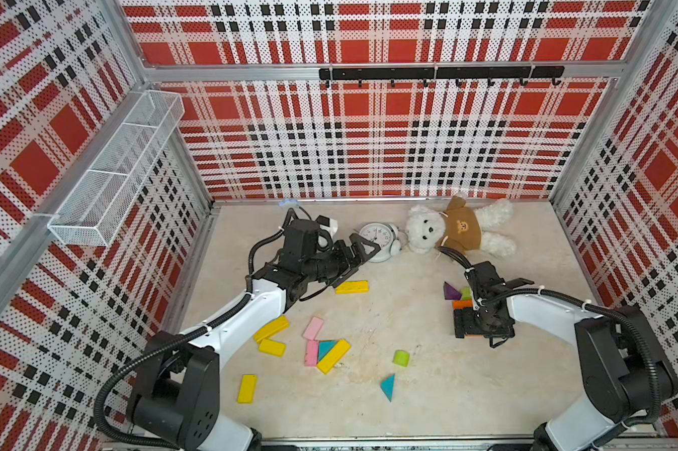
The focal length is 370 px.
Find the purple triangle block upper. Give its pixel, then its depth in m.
(449, 294), 0.982 m
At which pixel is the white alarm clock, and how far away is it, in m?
(385, 235), 1.090 m
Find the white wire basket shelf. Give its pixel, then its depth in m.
(91, 213), 0.695 m
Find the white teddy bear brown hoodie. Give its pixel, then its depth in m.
(462, 226), 1.063 m
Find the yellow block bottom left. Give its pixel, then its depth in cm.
(248, 384), 84.9 cm
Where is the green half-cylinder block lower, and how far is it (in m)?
(402, 358), 0.889 m
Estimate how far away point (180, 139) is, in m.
1.06
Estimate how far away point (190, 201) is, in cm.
118.4
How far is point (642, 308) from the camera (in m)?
0.89
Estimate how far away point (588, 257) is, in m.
1.11
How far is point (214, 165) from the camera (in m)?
1.16
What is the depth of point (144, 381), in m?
0.45
